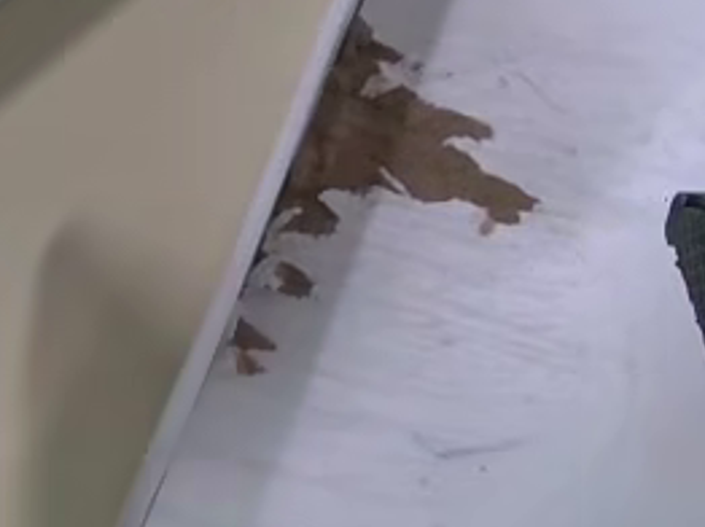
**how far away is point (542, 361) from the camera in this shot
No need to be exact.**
Its depth is about 13 cm.

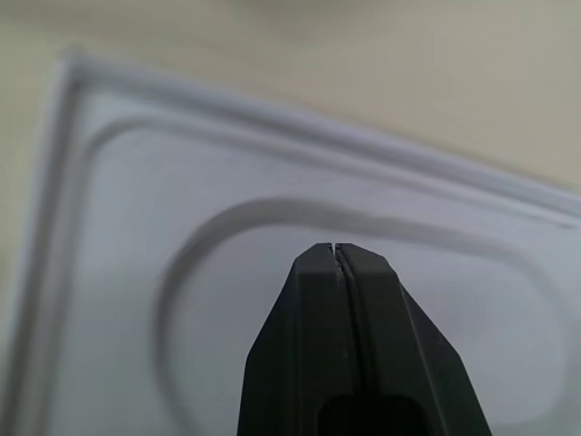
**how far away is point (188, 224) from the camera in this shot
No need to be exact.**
Its depth is about 11 cm.

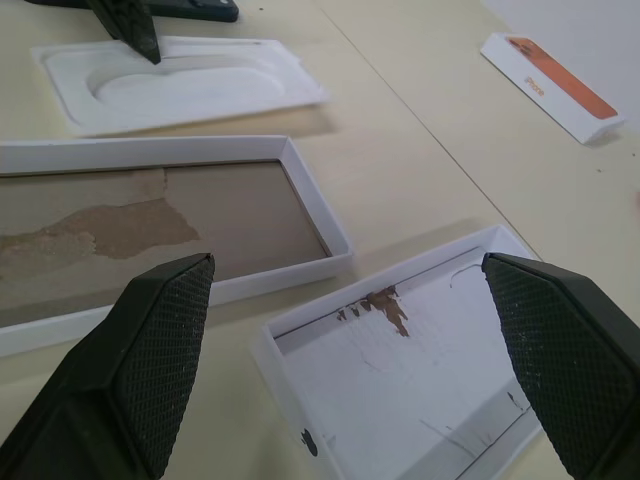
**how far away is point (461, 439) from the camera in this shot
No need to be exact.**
Its depth is about 20 cm.

